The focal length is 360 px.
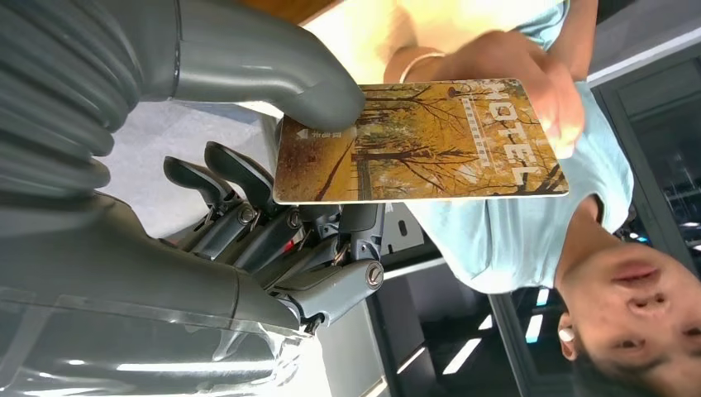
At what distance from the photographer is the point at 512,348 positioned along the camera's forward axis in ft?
8.543

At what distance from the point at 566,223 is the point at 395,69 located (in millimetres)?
316

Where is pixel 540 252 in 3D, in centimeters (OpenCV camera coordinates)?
(26.3, 6.8, 48.8)

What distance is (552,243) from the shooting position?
488mm

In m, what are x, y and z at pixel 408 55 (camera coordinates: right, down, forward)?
(0.074, -0.183, 0.441)

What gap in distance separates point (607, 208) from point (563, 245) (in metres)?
0.131

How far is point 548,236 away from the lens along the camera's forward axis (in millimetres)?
488

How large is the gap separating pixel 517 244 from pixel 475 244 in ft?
0.193

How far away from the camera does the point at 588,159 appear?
0.545m

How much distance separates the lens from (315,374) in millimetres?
2399

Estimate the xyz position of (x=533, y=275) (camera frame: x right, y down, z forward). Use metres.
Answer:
(0.257, 0.100, 0.494)

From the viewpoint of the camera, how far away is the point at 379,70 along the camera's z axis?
0.499 metres

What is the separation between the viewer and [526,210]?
483 millimetres

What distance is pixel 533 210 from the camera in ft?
1.593

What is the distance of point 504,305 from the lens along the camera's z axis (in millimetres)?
2681
